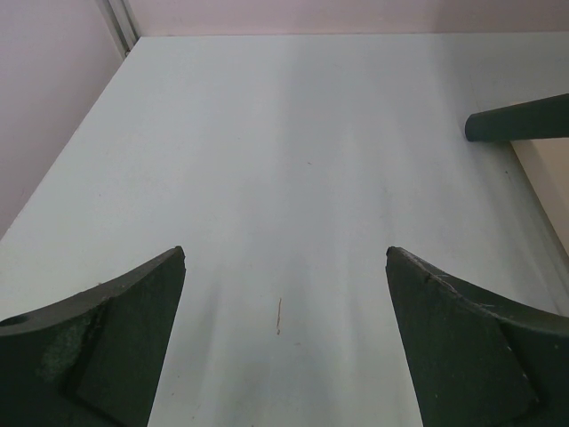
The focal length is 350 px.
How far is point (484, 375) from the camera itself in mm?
76

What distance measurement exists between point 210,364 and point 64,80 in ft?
1.24

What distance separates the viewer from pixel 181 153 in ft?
1.09

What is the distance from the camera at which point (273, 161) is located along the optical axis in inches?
12.55

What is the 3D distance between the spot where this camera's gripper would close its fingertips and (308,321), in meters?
0.09

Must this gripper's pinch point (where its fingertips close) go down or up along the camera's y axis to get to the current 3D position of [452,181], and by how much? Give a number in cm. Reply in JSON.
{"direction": "up", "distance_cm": 5.0}

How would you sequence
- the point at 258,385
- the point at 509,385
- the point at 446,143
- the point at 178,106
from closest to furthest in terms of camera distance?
the point at 509,385, the point at 258,385, the point at 446,143, the point at 178,106

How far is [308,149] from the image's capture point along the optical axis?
0.33 meters

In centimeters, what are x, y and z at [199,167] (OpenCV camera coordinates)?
(-8.0, -4.7, 31.9)

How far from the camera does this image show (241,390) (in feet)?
0.66

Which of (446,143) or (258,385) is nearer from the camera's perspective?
(258,385)

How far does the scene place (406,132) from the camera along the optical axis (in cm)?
33.6

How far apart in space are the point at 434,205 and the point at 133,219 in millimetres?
243

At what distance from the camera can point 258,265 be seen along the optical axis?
25.0cm

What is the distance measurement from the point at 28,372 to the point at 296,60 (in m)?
0.44

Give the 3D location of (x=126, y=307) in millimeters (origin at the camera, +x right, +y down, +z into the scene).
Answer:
(-45, 25, 98)

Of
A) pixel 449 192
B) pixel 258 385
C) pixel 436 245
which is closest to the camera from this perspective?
pixel 258 385

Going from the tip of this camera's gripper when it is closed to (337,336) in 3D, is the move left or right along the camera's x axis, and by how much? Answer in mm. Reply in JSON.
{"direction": "right", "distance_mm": 33}

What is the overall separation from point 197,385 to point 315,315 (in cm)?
8.2

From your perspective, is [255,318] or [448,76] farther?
[448,76]

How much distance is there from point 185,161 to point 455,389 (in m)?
0.29

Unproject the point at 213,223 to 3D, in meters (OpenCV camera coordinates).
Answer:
(-0.058, 0.004, 0.277)

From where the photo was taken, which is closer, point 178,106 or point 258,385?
point 258,385

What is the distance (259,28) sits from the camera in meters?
0.49

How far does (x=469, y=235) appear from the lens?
0.26m

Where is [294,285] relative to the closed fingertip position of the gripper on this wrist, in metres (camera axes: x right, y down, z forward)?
(0.007, 0.028, 0.089)

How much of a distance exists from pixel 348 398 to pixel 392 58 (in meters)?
0.40
